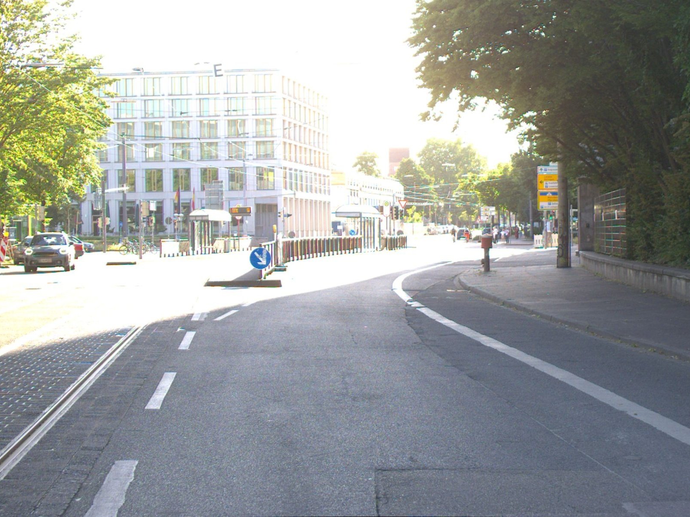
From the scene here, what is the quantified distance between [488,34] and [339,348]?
16.1 metres

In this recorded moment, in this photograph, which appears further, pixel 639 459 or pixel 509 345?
pixel 509 345

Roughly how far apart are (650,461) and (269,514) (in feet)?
10.3

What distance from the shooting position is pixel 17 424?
11.9 meters

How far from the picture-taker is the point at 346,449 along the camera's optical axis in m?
10.5

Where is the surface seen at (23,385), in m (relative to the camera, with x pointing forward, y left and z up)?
(14.61, 3.17, -1.25)

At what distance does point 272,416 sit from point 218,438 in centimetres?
119

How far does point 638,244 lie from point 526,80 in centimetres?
929

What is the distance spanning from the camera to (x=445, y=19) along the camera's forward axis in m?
33.2

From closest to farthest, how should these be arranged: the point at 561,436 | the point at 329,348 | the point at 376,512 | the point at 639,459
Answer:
the point at 376,512
the point at 639,459
the point at 561,436
the point at 329,348

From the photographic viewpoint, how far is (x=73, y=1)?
6827 centimetres

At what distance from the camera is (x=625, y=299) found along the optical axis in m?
29.1

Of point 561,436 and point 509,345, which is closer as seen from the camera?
point 561,436

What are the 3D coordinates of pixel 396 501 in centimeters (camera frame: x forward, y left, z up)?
(852, -30, -139)

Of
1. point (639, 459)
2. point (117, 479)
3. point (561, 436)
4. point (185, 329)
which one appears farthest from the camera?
point (185, 329)

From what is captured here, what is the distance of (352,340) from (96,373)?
16.6 ft

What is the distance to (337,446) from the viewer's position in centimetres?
1052

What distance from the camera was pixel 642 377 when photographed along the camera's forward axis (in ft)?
50.6

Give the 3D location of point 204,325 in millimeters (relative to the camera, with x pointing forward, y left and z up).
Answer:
(23555, 2235, -1052)

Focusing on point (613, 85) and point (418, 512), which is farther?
point (613, 85)

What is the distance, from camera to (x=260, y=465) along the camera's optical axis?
32.2 ft

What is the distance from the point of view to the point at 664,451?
10.5 m

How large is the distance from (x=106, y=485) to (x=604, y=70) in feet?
81.0
